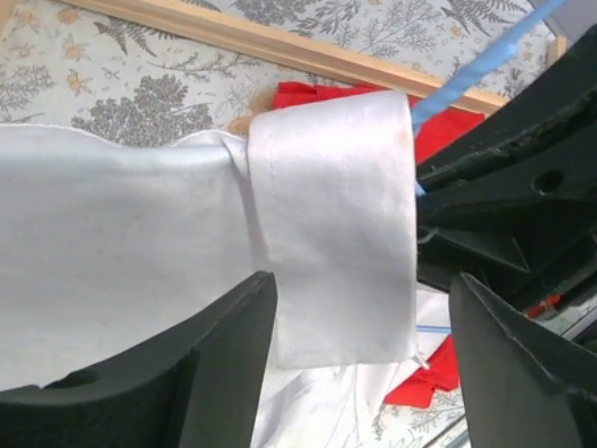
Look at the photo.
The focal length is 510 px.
1. How should I move, left or right, to get my gripper in line with the red cloth @ (451, 124)?
right
2. How far ahead of the fingertips, along the gripper's axis, is the red cloth @ (451, 124)? I need it in meters.
0.354 m
